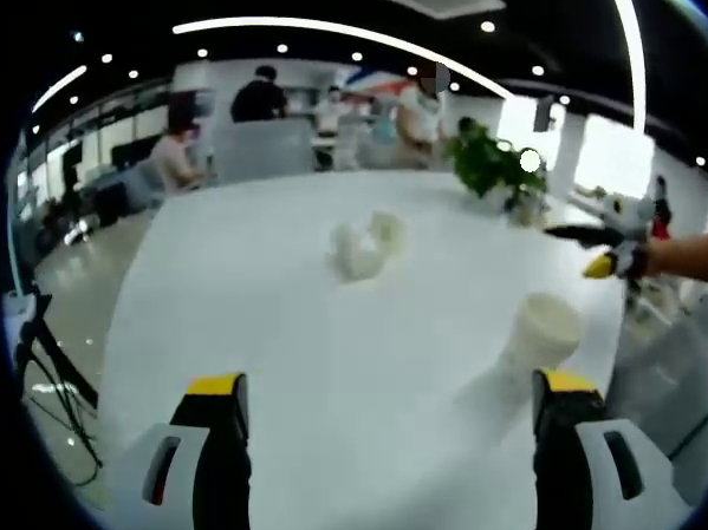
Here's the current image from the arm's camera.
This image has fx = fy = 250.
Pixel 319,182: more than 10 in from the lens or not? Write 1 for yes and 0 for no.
1

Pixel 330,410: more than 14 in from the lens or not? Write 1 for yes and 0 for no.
0

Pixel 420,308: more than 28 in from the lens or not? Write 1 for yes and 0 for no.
0

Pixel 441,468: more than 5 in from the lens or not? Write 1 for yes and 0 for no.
1

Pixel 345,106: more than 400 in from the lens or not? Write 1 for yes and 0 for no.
0

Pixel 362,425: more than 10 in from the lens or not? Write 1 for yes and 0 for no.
0

